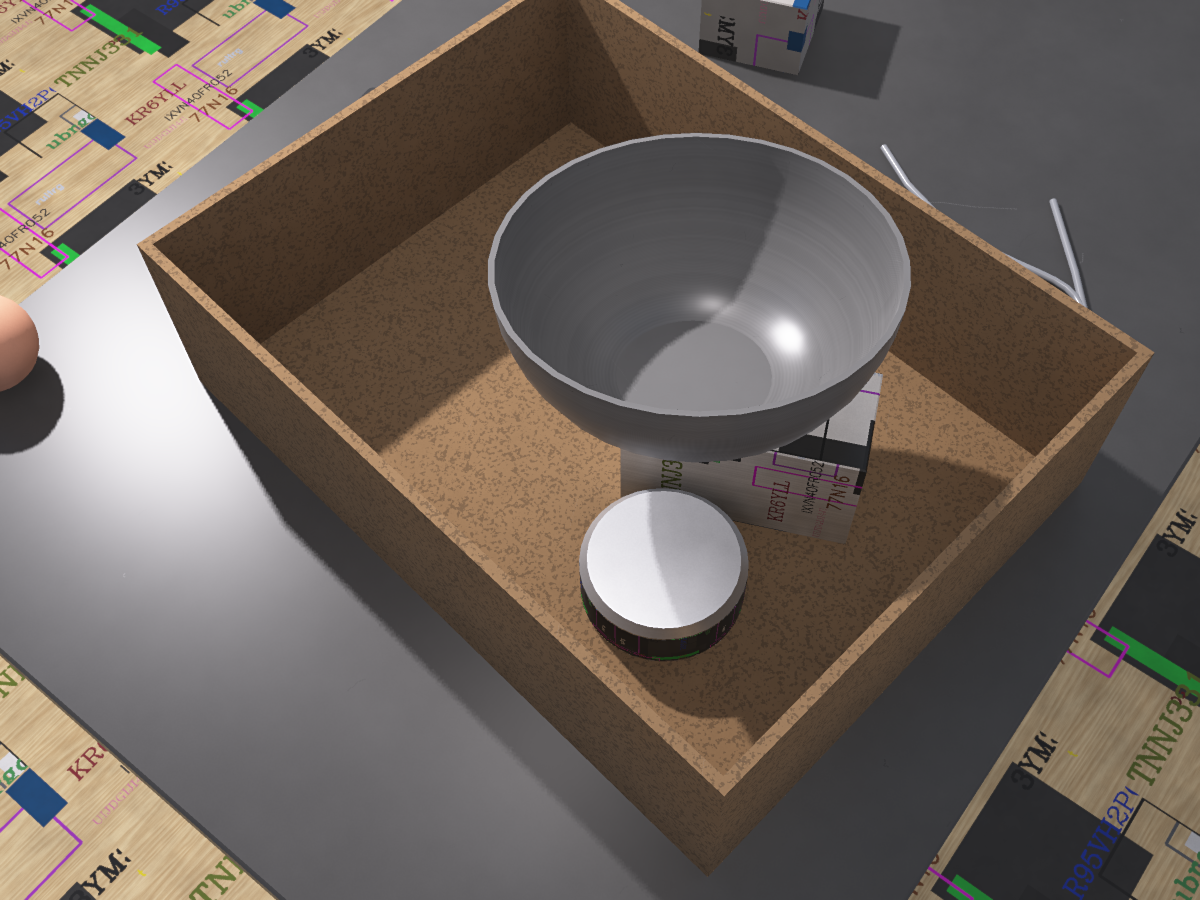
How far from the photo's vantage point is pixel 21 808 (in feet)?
5.056

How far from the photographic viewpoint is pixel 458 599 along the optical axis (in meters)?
0.644

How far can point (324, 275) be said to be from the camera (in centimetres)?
79.3

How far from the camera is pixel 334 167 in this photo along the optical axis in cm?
74.1

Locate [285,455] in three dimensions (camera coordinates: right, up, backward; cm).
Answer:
(-17.1, -0.3, -73.2)

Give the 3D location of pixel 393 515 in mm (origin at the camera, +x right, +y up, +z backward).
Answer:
(-98, -31, -635)

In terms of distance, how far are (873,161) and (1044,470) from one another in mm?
322

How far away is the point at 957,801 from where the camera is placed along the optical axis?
0.642 meters

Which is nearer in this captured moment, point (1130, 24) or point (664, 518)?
point (664, 518)

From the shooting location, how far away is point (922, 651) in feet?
2.241

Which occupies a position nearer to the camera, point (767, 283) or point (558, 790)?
point (558, 790)

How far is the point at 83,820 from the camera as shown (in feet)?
5.028

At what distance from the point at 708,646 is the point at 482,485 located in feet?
0.509

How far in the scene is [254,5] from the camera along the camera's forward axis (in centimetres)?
226.9

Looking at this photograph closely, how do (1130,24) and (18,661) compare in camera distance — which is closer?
(18,661)

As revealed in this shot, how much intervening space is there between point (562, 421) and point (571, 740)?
0.617 feet

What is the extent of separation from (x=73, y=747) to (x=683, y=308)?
3.872 feet
